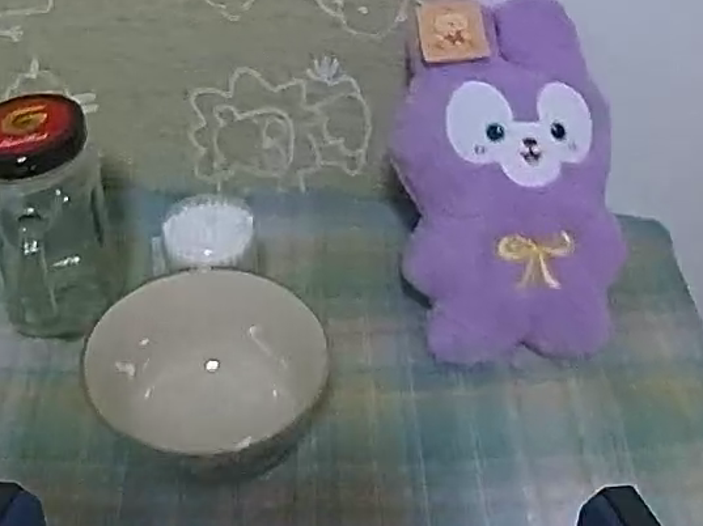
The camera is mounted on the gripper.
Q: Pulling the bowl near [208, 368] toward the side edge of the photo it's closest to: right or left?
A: left
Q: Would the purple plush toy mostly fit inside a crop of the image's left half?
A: no
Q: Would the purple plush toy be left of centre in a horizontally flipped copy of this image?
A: yes
